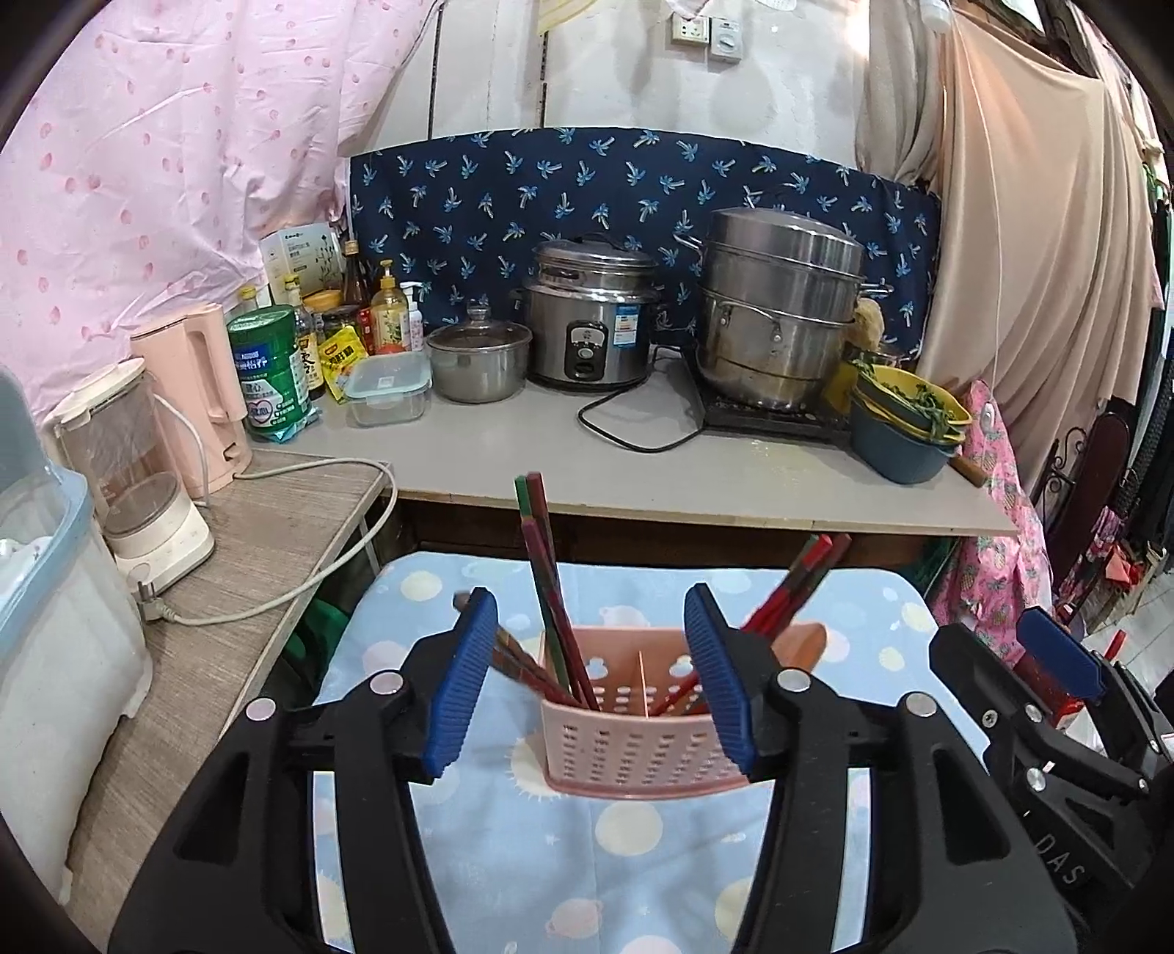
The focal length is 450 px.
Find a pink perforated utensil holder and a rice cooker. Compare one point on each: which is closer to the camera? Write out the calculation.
Pink perforated utensil holder: pixel (609, 753), depth ≈ 24.0 cm
Rice cooker: pixel (593, 310), depth ≈ 71.3 cm
Compare the depths: 24.0 < 71.3
Answer: pink perforated utensil holder
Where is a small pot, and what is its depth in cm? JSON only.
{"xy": [478, 359], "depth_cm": 70.8}
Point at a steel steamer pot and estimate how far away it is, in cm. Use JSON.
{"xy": [780, 276], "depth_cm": 57.5}
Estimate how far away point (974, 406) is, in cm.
78.2
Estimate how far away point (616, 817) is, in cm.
26.8
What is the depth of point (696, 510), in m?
0.546
